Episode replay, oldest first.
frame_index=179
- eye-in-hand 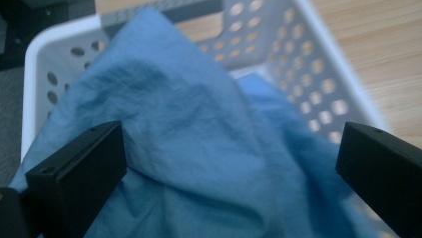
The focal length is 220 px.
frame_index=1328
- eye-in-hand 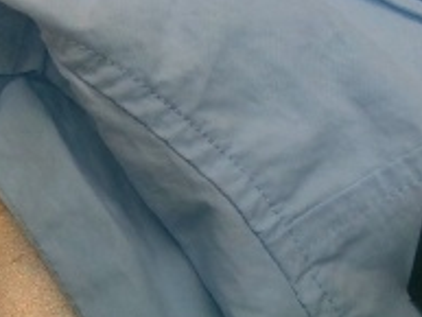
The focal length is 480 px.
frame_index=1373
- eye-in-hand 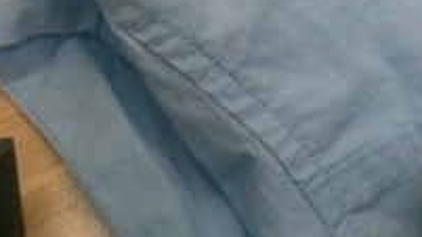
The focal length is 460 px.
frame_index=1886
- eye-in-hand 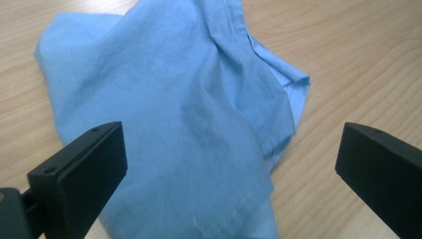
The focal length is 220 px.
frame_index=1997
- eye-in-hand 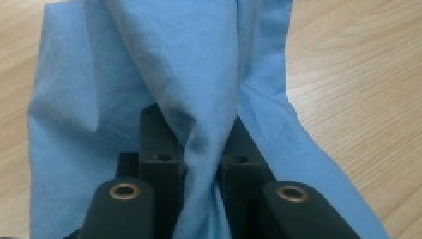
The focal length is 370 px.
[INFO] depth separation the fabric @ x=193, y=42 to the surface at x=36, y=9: 166 millimetres
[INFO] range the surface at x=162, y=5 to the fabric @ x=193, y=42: 11 millimetres
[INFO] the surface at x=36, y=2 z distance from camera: 256 millimetres
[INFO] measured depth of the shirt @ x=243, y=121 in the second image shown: 98 millimetres
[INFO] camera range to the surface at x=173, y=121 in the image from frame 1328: 93 millimetres
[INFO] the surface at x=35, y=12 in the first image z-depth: 1093 millimetres
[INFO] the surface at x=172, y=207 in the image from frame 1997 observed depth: 80 millimetres
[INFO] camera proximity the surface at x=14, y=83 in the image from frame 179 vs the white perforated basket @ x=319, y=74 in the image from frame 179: the white perforated basket @ x=319, y=74 in the image from frame 179
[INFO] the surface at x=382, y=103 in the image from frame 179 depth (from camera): 184 millimetres
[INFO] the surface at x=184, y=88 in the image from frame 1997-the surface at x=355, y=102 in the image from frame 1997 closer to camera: the surface at x=184, y=88 in the image from frame 1997
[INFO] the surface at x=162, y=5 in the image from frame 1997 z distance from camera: 87 millimetres
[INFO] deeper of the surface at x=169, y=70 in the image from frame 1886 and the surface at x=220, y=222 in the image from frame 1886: the surface at x=169, y=70 in the image from frame 1886
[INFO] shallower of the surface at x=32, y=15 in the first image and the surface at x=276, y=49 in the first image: the surface at x=276, y=49 in the first image
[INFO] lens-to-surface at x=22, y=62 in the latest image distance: 233 millimetres
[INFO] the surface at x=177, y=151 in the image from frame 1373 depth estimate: 96 millimetres
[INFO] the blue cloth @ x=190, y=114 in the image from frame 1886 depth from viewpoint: 161 millimetres
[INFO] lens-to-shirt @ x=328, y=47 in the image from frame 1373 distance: 103 millimetres
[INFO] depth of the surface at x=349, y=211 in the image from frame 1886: 159 millimetres
